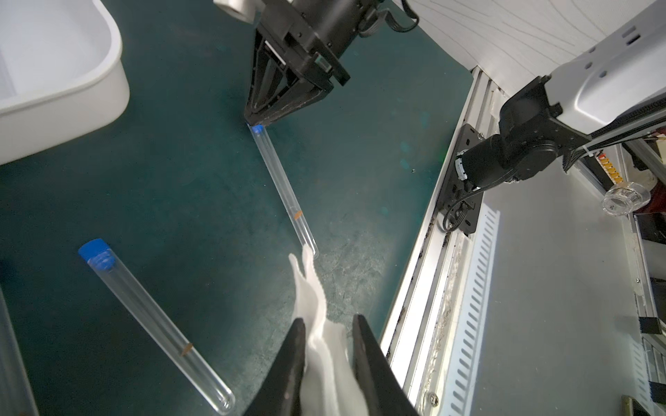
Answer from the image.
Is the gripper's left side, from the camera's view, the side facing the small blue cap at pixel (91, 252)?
yes

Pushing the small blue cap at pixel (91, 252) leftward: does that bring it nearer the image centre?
no

